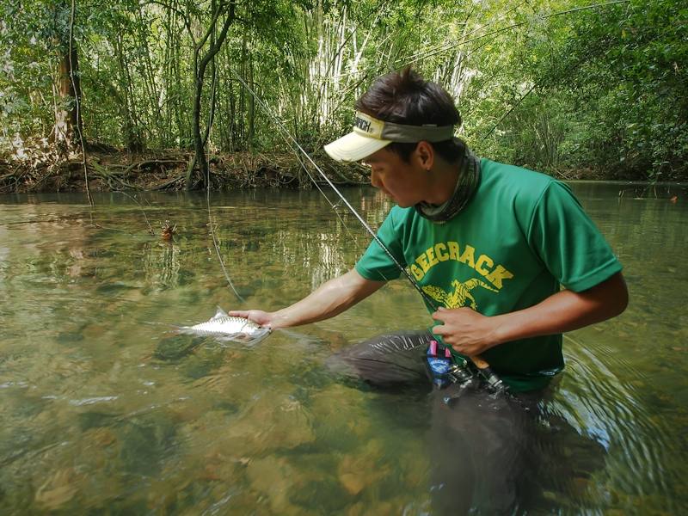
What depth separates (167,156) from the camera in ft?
47.5

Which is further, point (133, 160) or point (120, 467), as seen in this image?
point (133, 160)

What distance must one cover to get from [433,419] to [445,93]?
1.21m

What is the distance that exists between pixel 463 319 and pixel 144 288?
2.88m

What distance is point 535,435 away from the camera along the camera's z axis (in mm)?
1706

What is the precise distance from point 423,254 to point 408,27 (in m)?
14.7

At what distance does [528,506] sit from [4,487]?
160 centimetres

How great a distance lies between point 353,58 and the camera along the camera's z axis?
1784 centimetres

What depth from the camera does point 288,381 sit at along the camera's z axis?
7.38ft

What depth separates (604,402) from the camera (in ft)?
6.75

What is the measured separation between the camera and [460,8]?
17.7 m

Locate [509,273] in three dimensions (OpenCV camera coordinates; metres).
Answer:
(0.55, 0.05, 1.58)

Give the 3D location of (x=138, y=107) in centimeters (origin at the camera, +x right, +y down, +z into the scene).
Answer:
(-618, -454, 1424)

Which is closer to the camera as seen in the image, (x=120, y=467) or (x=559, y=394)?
(x=120, y=467)

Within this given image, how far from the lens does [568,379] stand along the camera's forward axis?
2.24 m

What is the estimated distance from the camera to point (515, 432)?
1.64 m

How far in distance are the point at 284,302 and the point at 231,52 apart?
1079 cm

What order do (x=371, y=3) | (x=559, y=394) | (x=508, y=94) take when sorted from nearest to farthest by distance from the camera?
(x=559, y=394) < (x=371, y=3) < (x=508, y=94)

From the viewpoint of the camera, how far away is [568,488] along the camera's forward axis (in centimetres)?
150

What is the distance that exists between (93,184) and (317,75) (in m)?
8.22

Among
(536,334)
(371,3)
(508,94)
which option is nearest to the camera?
(536,334)

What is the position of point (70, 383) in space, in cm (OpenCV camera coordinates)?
(-125, 57, 215)
